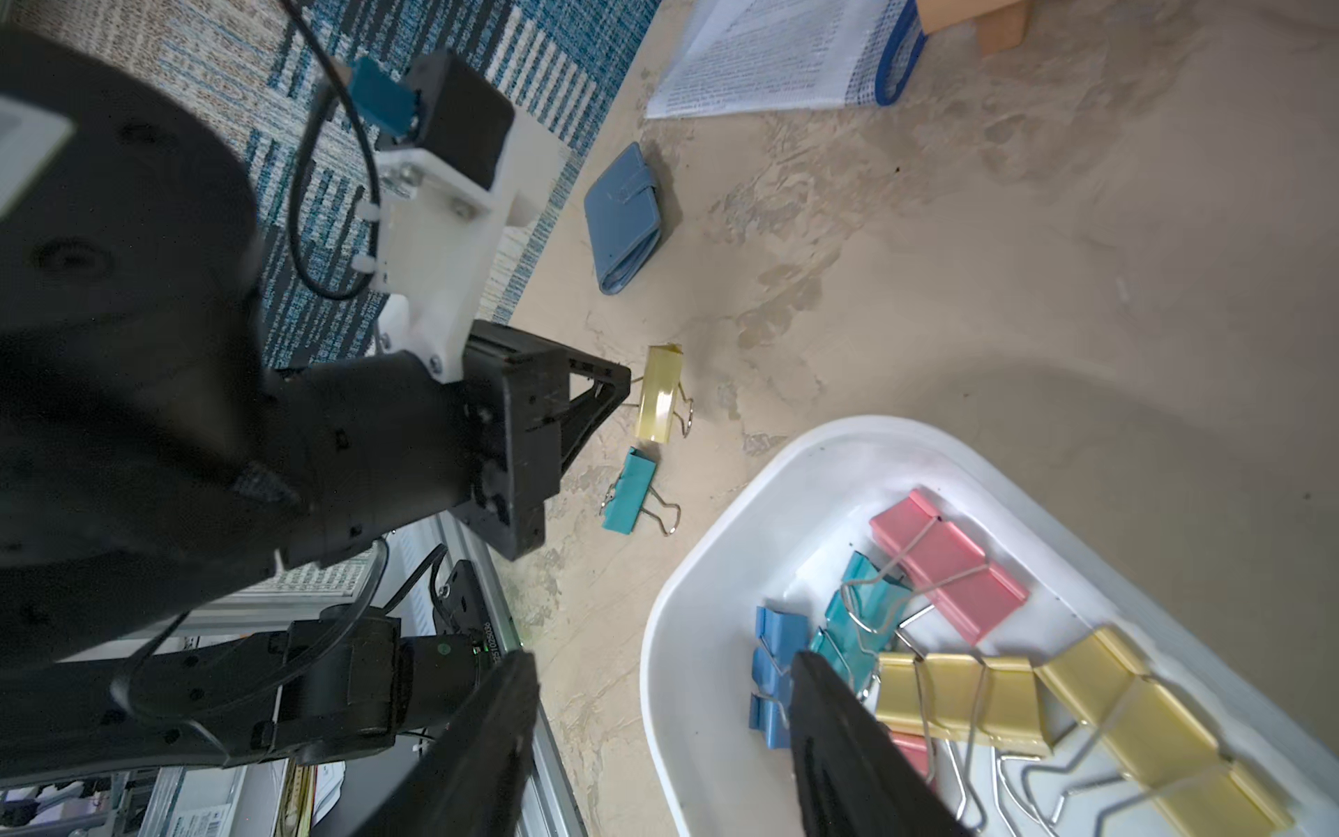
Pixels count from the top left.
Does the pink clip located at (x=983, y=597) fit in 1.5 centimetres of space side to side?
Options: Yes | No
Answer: No
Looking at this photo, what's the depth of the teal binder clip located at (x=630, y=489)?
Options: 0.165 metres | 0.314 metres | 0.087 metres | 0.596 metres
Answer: 0.314 metres
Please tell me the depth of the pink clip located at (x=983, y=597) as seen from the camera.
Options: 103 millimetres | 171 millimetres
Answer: 171 millimetres
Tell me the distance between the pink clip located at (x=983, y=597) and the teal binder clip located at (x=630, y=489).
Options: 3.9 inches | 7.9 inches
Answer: 7.9 inches
